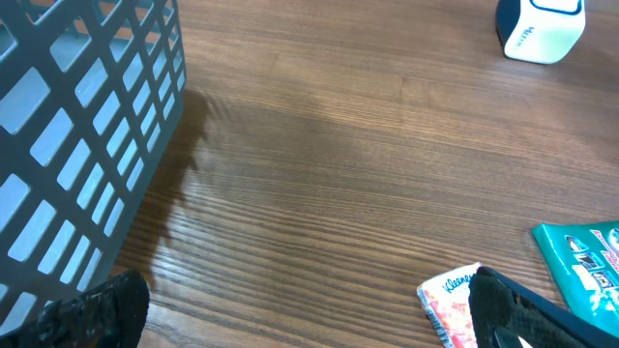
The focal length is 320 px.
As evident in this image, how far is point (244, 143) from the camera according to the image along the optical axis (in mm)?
324

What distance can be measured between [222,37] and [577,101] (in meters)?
0.486

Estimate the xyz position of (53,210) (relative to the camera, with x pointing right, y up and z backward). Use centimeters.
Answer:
(-13.9, -1.9, -16.7)

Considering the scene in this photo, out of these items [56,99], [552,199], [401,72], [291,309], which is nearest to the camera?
[56,99]

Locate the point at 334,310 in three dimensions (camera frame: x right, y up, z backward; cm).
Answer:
(1.8, -10.7, -24.6)

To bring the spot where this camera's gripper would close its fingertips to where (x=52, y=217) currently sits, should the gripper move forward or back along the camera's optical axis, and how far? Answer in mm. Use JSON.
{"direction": "forward", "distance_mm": 68}

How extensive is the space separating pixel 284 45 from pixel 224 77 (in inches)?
3.91

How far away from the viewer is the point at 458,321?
0.226m

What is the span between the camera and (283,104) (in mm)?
360

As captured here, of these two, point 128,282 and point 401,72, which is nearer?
point 128,282

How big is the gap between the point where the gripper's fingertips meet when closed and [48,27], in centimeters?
14.5

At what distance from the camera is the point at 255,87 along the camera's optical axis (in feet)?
1.214

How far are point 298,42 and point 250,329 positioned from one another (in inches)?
13.96

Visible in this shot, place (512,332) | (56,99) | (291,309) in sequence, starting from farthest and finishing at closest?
(291,309) > (56,99) > (512,332)

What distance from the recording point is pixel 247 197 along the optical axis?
0.956ft

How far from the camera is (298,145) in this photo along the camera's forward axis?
331mm

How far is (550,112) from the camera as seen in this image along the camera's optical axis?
40.2cm

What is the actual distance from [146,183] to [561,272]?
36.6cm

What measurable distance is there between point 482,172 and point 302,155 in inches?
7.65

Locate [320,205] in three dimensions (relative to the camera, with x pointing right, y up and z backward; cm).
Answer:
(0.9, -2.9, -29.5)

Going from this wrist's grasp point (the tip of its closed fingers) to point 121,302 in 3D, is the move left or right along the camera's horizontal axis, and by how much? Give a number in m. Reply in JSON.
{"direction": "left", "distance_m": 0.048}

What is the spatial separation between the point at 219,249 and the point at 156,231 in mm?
57

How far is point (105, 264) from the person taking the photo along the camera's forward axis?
0.725 feet

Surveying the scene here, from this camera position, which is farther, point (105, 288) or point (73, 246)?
point (73, 246)

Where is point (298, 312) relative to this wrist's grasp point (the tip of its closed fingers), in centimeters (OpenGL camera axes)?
(-0.9, -7.3, -14.7)

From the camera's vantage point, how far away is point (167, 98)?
269 millimetres

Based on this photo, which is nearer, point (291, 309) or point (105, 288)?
point (105, 288)
